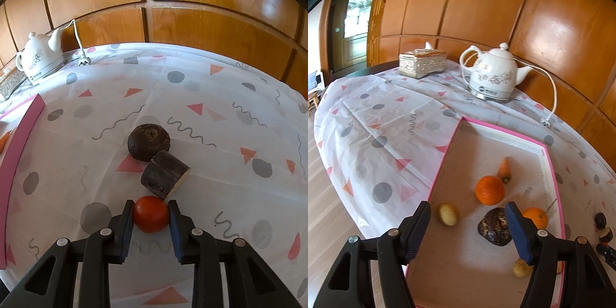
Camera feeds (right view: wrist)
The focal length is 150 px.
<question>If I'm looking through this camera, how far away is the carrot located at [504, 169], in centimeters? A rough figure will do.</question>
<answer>Approximately 22 cm.</answer>
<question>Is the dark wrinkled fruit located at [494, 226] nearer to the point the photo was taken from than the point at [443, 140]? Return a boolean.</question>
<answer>true</answer>
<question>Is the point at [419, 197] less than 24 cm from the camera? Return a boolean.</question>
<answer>true</answer>
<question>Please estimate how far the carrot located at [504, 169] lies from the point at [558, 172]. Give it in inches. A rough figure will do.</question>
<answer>It's about 6 in.</answer>
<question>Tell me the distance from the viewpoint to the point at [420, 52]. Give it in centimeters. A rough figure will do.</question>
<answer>Estimated at 43 cm.</answer>
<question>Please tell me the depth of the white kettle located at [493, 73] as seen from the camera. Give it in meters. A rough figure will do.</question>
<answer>About 0.37 m.</answer>
